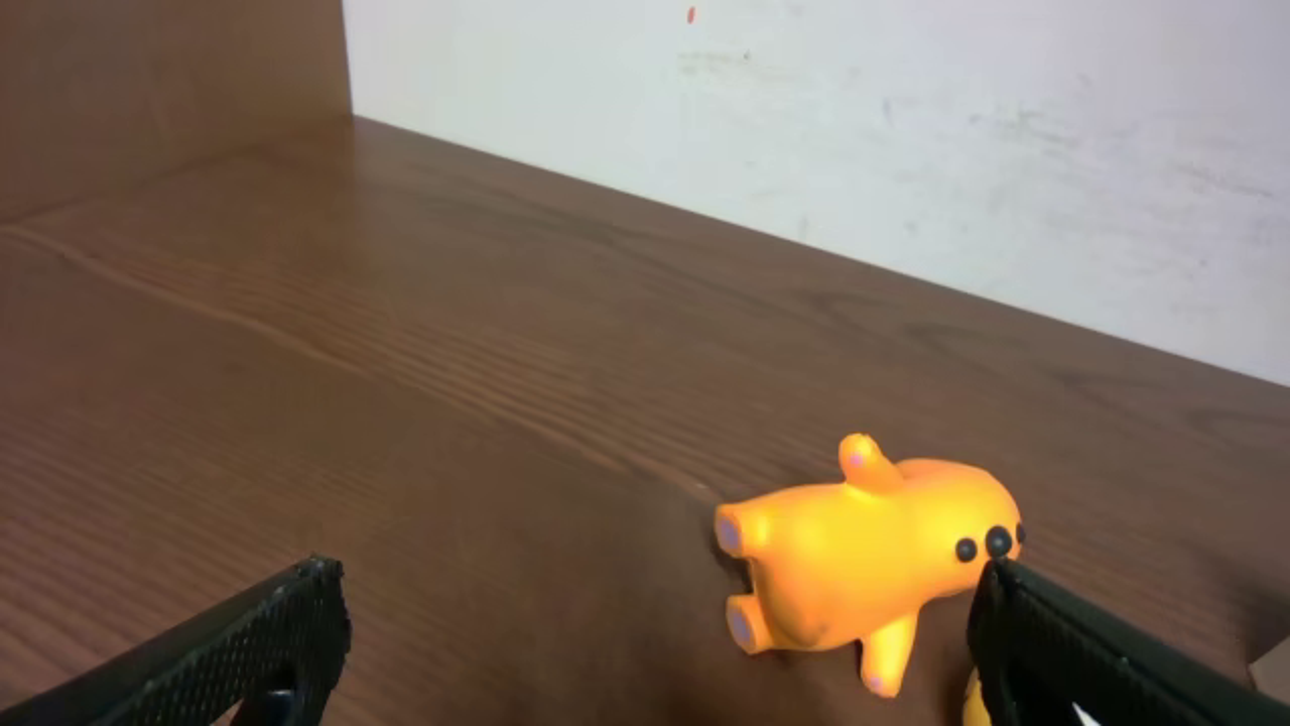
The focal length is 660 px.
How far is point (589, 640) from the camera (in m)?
0.264
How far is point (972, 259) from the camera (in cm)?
56.9
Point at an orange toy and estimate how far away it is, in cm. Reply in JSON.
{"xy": [867, 545], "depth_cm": 24.5}
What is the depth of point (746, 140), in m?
0.581
